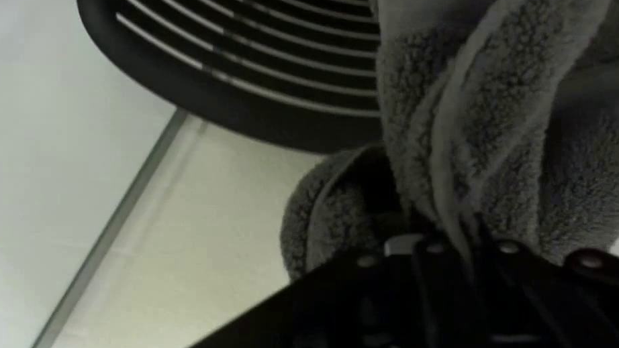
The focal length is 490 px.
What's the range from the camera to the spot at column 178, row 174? Approximately 76.5 centimeters.
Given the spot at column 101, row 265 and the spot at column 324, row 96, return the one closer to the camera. The spot at column 324, row 96 is closer to the camera.
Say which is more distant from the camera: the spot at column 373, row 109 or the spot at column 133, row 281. The spot at column 133, row 281 is the farther one.
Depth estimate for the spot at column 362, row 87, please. Looks like 60.6 centimeters.
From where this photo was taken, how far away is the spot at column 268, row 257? About 62.1 centimeters from the camera.
